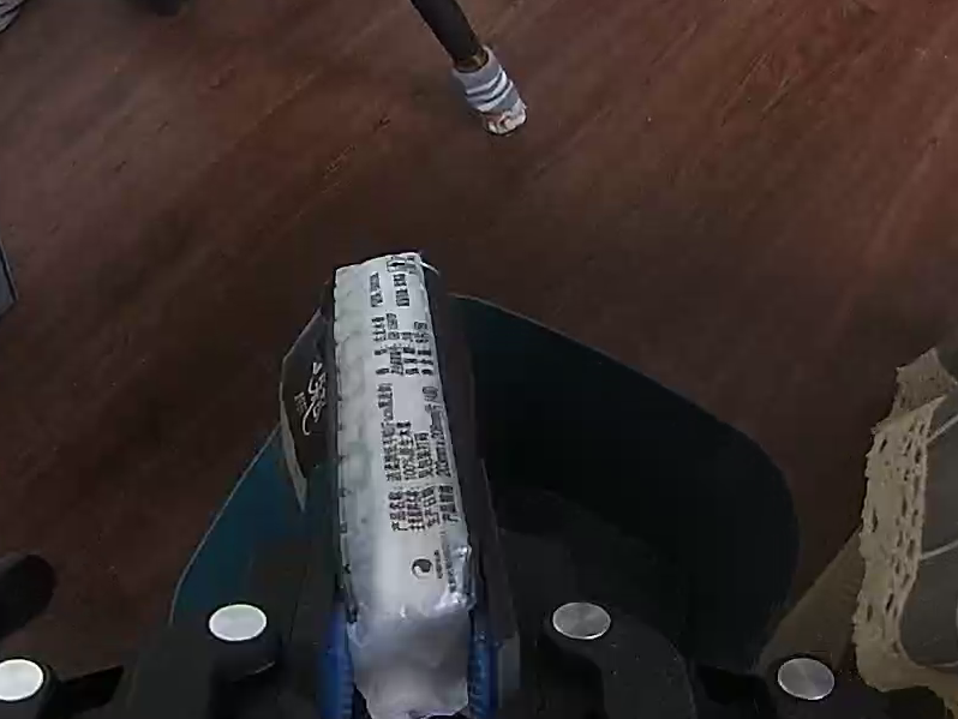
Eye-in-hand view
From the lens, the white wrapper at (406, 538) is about 8.9 cm away.
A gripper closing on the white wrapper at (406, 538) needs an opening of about 1.6 cm.
